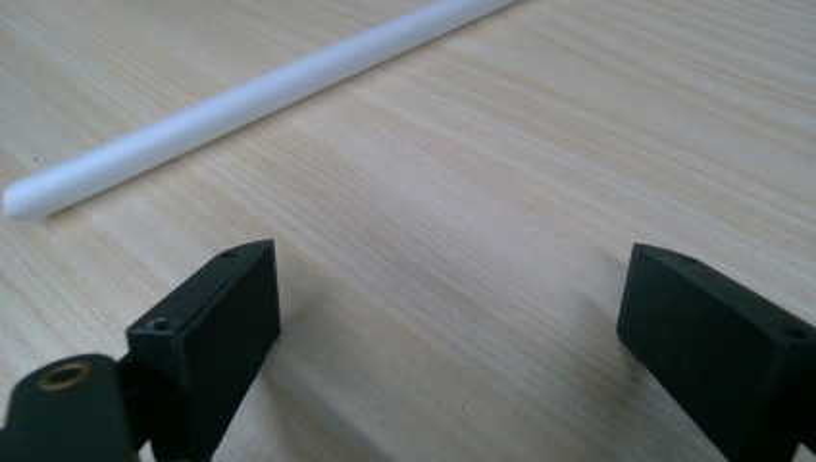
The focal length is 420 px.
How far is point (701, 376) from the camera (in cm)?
6.7
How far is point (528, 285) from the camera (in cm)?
10.6
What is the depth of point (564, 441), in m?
0.09
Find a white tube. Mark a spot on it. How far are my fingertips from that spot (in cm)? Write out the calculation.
Where the fingertips would meet: at (440, 255), depth ≈ 11.2 cm
White tube: at (83, 176), depth ≈ 11.5 cm
Forward = object depth − fingertip depth = 11.5 − 11.2 = 0.3 cm
Right of the fingertips ≈ -9.8 cm
Down from the fingertips ≈ -2.2 cm
Straight-line distance = √(forward² + right² + down²) = √(0.3² + (-9.8)² + (-2.2)²) = 10.0 cm
